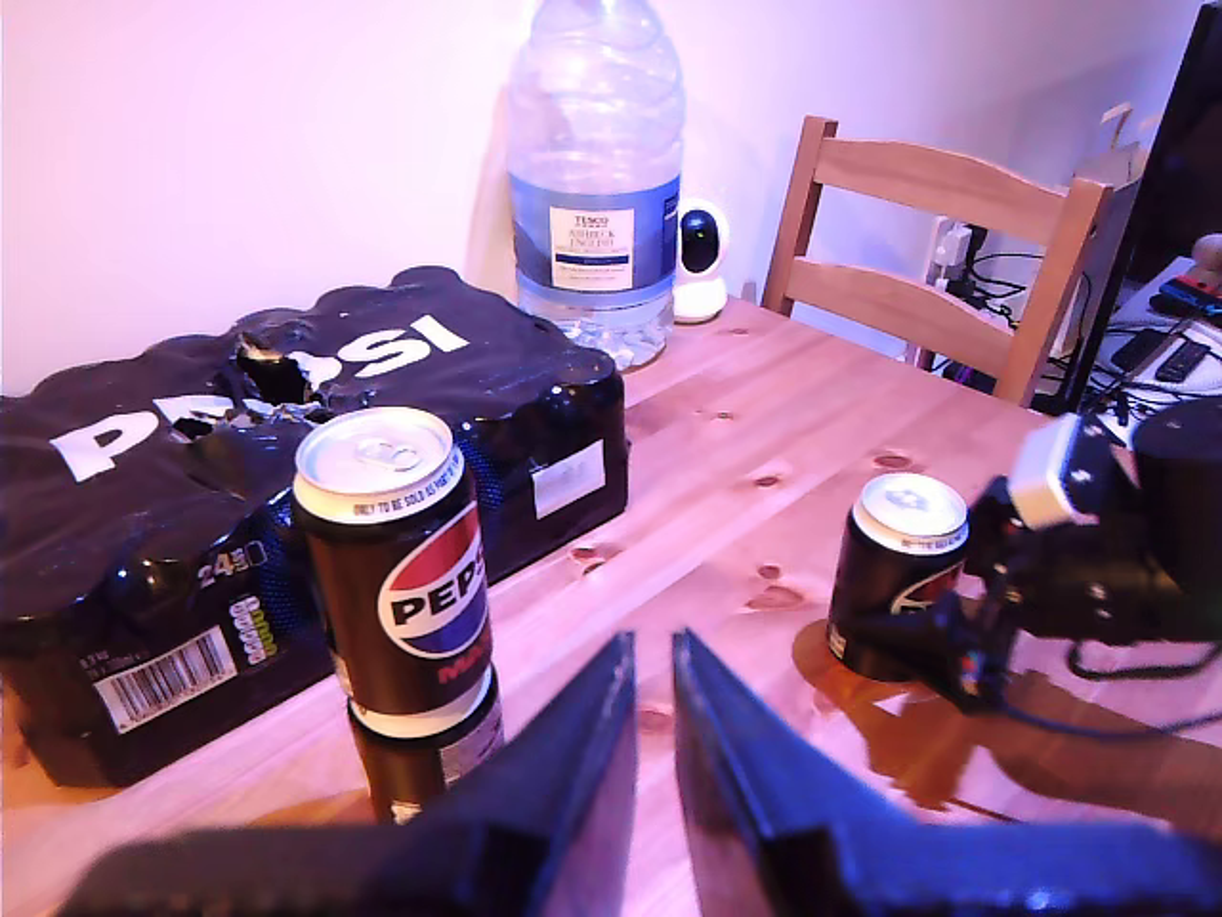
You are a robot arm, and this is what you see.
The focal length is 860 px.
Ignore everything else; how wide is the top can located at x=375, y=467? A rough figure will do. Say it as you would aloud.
Fifty-six millimetres.
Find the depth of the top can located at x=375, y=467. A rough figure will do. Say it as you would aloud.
Three hundred three millimetres.
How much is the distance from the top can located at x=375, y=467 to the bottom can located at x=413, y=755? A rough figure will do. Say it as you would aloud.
One hundred thirty-four millimetres.
